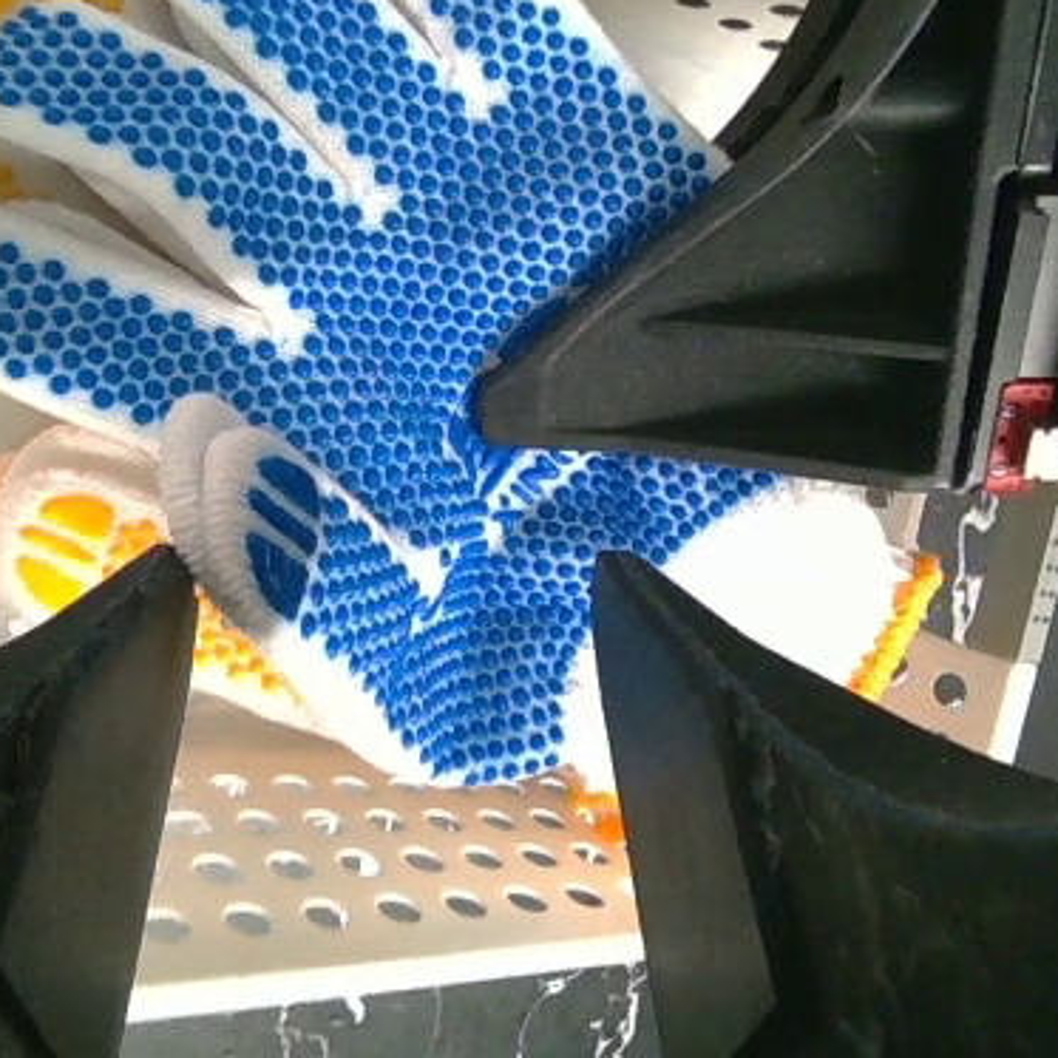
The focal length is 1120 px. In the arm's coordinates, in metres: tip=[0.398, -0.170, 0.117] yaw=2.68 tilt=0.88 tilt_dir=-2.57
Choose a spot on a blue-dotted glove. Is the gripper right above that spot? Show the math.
Blue-dotted glove: pixel (441, 160)
Spot straight below the gripper: (319, 539)
Gap right in the image ≈ 0.031 m
Gap up in the image ≈ 0.059 m
Image right, in the arm's axes = (cos(yaw), sin(yaw)) = (cos(2.68), sin(2.68)) = (-0.895, 0.445)
Image up, in the arm's axes = (-sin(yaw), cos(yaw)) = (-0.445, -0.895)
Move = gap right · image right + gap up · image up = 0.031 · (-0.895, 0.445) + 0.059 · (-0.445, -0.895) = (-0.054, -0.039) m
New position = tip + move = (0.398, -0.170) + (-0.054, -0.039) = (0.344, -0.209) m
Length of the move = √((-0.054)² + (-0.039)²) = 0.067 m
Lined up (within 0.02 m)? 0.067 ≥ 0.02, so no
